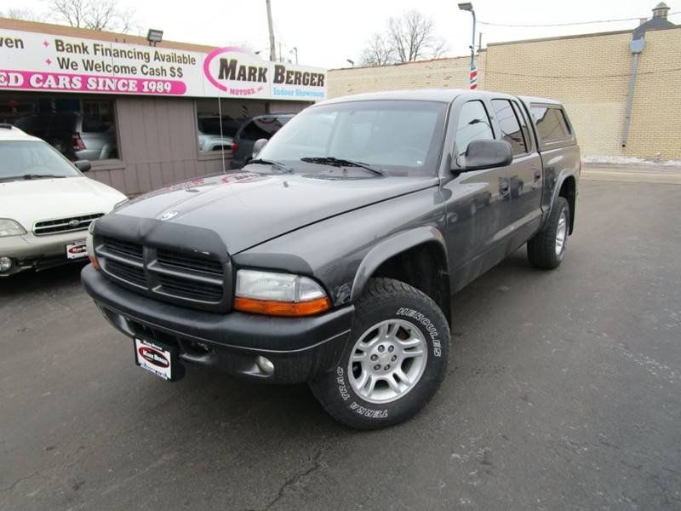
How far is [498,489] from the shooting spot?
224cm

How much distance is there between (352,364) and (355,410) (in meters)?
0.23

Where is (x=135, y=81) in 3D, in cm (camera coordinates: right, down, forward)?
(-395, -336, 960)

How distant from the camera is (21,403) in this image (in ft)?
9.93

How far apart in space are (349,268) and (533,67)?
23.9 metres

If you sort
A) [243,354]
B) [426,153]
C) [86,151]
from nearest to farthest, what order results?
1. [243,354]
2. [426,153]
3. [86,151]

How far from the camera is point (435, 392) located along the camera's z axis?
2.84 m

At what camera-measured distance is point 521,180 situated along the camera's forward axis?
4.10 meters

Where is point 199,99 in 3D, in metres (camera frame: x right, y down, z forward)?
(-3.15, -3.49, 11.12)

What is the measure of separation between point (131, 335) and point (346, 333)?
3.86ft

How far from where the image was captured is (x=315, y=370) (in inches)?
88.1

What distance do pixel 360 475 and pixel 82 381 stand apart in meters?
2.04

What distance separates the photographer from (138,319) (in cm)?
245

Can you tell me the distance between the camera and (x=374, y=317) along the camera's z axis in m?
2.46

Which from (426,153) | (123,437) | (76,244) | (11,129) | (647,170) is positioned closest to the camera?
(123,437)

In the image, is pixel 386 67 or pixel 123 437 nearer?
pixel 123 437

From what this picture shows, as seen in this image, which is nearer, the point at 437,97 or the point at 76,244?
the point at 437,97

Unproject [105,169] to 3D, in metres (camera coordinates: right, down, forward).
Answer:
(-4.58, -1.68, 9.69)

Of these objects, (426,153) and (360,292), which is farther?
(426,153)

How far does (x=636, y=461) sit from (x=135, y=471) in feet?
7.93

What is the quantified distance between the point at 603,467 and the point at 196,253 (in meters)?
2.16

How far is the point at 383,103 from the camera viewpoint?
365 centimetres

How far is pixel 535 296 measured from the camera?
4695mm
